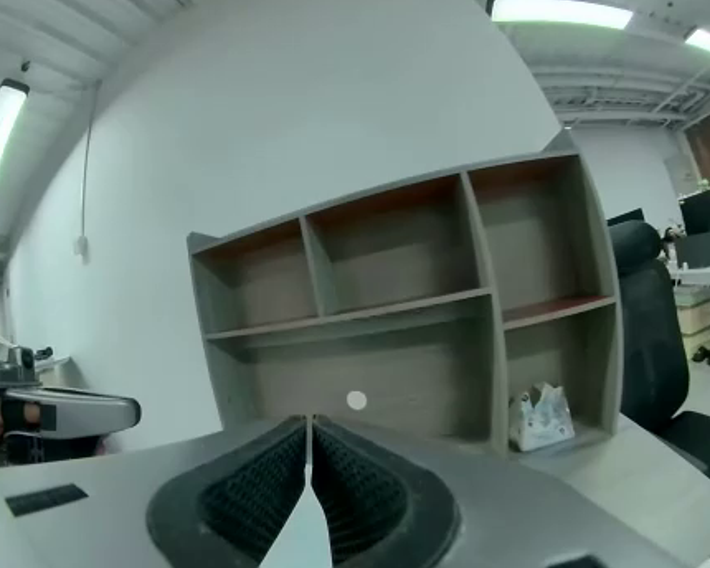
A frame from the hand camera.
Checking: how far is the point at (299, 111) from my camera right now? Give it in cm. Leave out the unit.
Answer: 62.7
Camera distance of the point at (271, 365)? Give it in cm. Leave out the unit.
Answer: 63.2
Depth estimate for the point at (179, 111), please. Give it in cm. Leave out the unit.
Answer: 72.4
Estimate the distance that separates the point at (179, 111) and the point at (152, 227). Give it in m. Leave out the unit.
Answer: 0.482
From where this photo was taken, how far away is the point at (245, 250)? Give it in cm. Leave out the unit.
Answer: 61.8
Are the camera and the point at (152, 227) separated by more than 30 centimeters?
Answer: Yes
